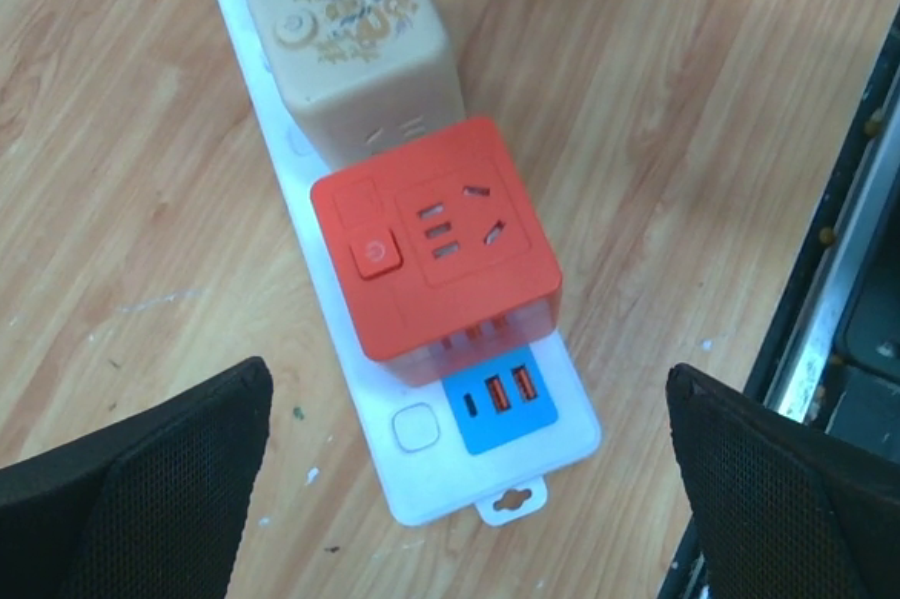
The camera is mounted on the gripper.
[request] how far left or right do the fingers have to go to be in line with the beige cube
Answer in m.
[reply] 0.041 to the left
[request] Could you tell me how far to the left or right the red plug near (432, 231) is from the fingers in m?
[reply] 0.011 to the left
[request] How far should the end effector advance along its axis to be level with the beige cube in m?
[reply] 0.119
[request] how far do I still have to push forward to be even with the red plug near (432, 231)
Answer in m.
[reply] 0.053
